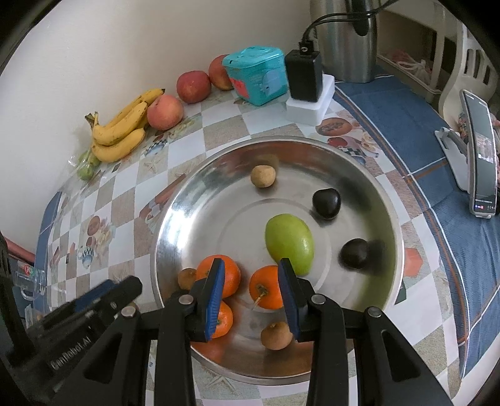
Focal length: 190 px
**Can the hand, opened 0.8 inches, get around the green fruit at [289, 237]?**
No

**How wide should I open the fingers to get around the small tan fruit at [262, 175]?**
Around 1.0 inches

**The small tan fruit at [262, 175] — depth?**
Around 7.6 inches

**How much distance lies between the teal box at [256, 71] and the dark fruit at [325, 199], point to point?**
Around 8.1 inches

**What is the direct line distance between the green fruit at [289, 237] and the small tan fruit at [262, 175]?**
Around 3.0 inches

